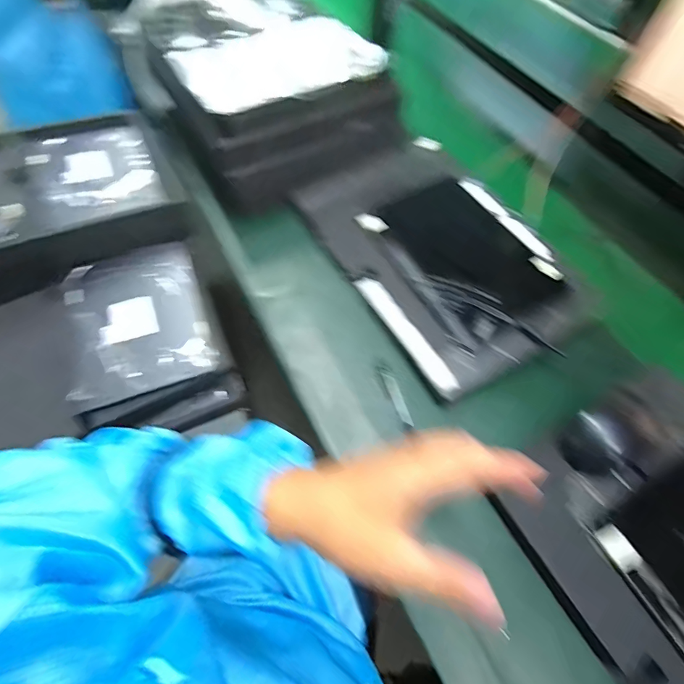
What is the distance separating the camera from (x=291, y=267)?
554 millimetres

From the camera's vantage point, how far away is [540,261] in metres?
0.520

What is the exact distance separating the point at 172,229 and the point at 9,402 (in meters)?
0.336

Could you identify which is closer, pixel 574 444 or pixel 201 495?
pixel 201 495

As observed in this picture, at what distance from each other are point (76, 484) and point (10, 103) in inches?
48.55

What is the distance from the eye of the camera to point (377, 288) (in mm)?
523

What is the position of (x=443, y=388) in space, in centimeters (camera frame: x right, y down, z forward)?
(11.3, 5.2, 45.2)

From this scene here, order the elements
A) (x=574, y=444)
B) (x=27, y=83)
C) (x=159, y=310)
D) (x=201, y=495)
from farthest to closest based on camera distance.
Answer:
(x=27, y=83) > (x=159, y=310) > (x=574, y=444) > (x=201, y=495)

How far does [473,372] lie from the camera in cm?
45.3

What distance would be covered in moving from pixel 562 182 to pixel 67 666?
0.858 metres

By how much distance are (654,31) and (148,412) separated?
3.168ft

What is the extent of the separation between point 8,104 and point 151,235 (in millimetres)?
808

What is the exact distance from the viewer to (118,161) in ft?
2.269

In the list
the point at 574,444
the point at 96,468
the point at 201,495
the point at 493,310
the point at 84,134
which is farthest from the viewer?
the point at 84,134

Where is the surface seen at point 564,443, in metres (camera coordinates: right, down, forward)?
(0.237, 0.108, 0.430)

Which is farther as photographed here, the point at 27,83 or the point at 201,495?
the point at 27,83

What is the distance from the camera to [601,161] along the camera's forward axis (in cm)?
67.6

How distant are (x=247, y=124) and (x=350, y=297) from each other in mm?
260

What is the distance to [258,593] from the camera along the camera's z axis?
1.546ft

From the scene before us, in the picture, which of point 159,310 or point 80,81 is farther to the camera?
point 80,81

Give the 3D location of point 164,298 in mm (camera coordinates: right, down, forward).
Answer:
(-264, -65, 601)

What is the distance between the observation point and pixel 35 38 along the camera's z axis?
959mm

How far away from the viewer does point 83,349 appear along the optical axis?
54.8cm
